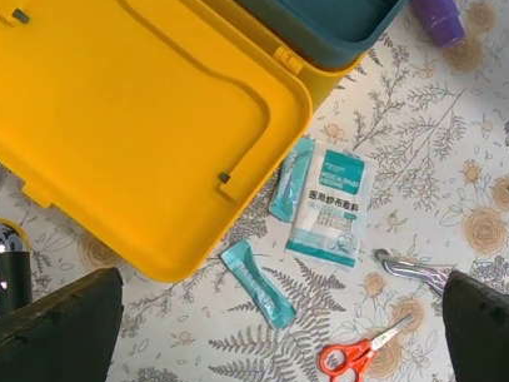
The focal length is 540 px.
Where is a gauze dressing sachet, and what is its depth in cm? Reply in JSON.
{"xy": [332, 208], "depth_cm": 45.6}
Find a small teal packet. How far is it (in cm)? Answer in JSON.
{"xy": [269, 298], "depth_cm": 43.4}
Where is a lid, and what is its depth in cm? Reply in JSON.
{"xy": [85, 69], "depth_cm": 35.7}
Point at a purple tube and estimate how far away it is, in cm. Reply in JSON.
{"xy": [435, 8], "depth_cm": 47.7}
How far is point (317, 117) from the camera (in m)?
0.468
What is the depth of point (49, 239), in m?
0.412
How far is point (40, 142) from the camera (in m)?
0.356
